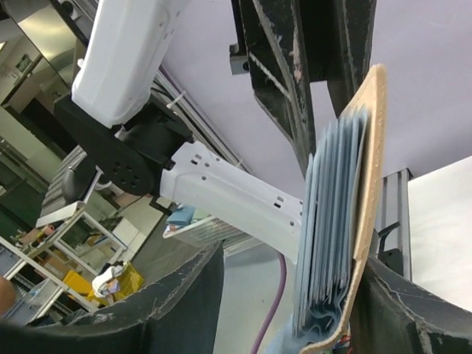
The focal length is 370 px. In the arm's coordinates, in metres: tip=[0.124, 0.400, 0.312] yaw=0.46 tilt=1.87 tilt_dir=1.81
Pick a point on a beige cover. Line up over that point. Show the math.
Beige cover: at (370, 171)
Where the gripper would land: below the picture
Offset right in the picture ≈ 0.047 m
Offset up in the picture ≈ -0.029 m, after correcting for the viewing angle (in raw pixels, the point is above the landing spot)
Picture right, in the arm's axes = (cos(yaw), sin(yaw)) = (cos(0.46), sin(0.46)) = (0.896, 0.444)
Picture up, in the arm's axes = (-sin(yaw), cos(yaw)) = (-0.444, 0.896)
Move = offset right * picture right + offset up * picture up = 0.047 * (0.896, 0.444) + (-0.029) * (-0.444, 0.896) = (0.055, -0.005) m
Goal = tip + move = (0.124, 0.400) + (0.055, -0.005) = (0.179, 0.395) m
Length of the move = sqrt(0.055^2 + (-0.005)^2) = 0.055 m
Lined up already (within 0.02 m)? 0.055 >= 0.02, so no
